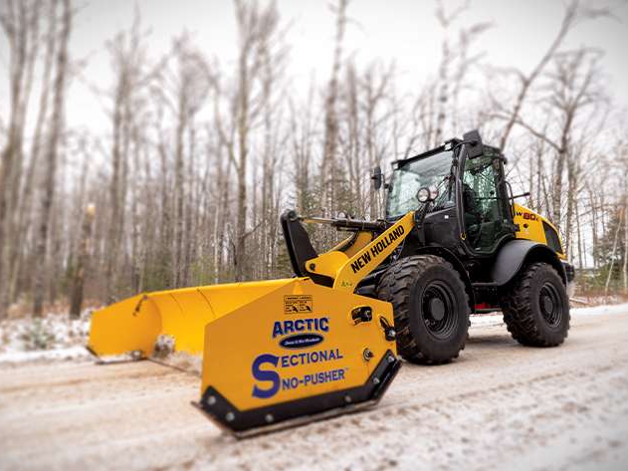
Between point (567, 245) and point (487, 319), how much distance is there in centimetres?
236

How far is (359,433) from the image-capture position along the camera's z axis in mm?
2264

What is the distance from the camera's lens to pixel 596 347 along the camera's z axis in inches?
208

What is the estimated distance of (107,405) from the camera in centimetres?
261

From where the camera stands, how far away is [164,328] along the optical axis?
4477 millimetres

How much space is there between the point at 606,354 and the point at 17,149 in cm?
848

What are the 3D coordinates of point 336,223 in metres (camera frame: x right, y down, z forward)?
(0.23, -0.12, 4.24)

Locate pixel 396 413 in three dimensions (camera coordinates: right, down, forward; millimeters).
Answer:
(522, 1143, 2632)

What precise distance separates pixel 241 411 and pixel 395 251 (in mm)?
3157

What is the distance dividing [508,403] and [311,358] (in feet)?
4.86

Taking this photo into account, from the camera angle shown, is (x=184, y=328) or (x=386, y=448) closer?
(x=386, y=448)

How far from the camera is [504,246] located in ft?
18.5

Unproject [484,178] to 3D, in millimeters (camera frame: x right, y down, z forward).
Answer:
(2283, -768, 5662)

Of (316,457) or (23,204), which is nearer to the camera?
(316,457)

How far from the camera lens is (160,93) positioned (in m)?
14.2

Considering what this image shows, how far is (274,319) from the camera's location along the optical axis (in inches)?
93.3

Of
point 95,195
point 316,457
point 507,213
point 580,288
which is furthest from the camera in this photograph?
point 95,195

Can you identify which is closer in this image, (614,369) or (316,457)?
(316,457)

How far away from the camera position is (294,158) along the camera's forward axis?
16.8 m

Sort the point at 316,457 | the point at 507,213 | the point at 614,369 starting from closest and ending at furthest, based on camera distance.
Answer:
the point at 316,457 < the point at 614,369 < the point at 507,213

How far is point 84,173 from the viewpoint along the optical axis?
68.3ft

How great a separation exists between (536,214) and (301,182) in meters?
5.20

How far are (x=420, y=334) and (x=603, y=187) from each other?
382 inches
